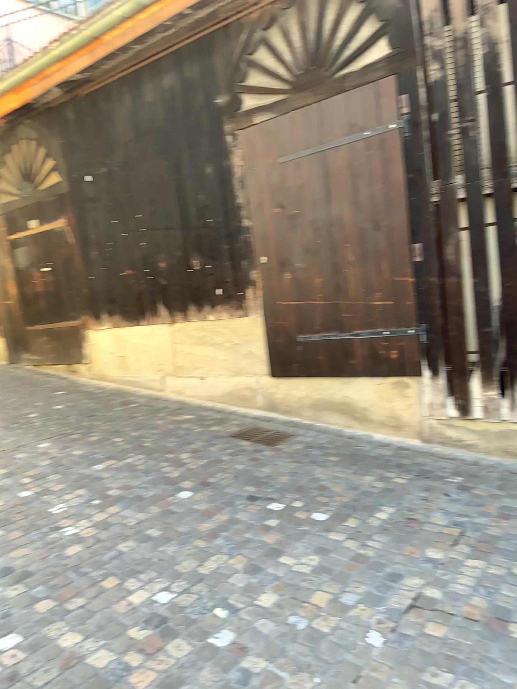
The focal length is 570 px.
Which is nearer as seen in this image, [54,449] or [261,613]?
[261,613]

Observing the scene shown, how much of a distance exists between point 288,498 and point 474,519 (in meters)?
1.13

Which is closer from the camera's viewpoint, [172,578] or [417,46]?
[172,578]

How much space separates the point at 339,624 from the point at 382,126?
3569 mm

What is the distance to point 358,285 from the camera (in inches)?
189

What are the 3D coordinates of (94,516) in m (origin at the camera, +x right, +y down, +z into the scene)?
(-1.01, 1.06, 3.50)

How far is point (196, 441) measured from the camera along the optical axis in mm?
4836

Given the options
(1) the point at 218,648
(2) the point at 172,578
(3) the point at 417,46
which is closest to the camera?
(1) the point at 218,648

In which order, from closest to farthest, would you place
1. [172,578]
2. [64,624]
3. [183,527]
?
[64,624] → [172,578] → [183,527]

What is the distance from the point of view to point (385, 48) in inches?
172

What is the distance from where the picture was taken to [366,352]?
4836 mm

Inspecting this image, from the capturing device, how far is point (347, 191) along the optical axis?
4.73 meters

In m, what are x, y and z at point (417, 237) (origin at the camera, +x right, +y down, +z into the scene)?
(1.21, -0.81, 4.41)

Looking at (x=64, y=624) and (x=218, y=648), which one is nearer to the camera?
(x=218, y=648)

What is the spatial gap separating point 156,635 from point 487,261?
3.27m

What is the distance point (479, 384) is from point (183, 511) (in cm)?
237

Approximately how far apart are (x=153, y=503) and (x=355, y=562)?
1.38 meters

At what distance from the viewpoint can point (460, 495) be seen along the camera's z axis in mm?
3664

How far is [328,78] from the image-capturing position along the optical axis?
4.70 m

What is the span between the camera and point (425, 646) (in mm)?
2311

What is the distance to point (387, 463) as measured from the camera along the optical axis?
426cm

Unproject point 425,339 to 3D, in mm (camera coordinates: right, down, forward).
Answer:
(1303, -26, 4504)

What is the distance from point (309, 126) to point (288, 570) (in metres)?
3.59
